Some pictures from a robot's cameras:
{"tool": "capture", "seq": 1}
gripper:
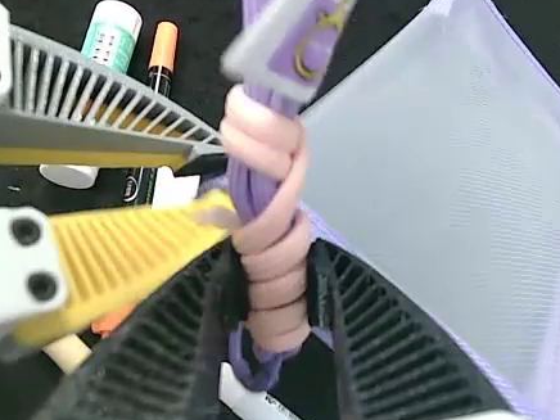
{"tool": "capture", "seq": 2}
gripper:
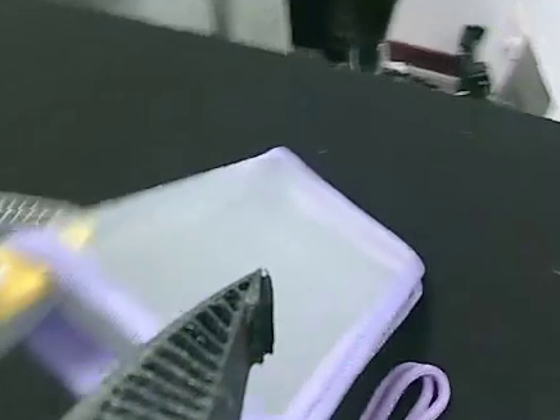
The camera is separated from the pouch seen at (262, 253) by 13.3 in.
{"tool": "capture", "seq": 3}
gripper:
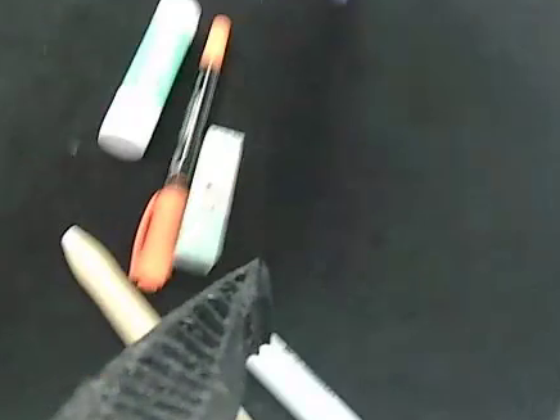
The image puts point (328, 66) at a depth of 11.9 in.
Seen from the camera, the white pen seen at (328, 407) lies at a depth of 9.3 in.
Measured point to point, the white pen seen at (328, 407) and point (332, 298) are 1.7 in apart.
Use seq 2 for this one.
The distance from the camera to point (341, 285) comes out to 12.9 in.
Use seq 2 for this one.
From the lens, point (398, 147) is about 16.1 in away.
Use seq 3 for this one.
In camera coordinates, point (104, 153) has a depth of 10.0 in.
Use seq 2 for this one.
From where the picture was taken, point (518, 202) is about 15.1 in away.
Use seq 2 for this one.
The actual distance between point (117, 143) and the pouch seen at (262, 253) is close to 5.0 in.
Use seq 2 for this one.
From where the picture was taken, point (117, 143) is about 15.3 in away.
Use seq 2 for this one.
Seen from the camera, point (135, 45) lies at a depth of 18.1 in.
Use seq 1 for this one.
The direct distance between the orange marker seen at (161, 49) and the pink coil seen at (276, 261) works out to 6.7 in.
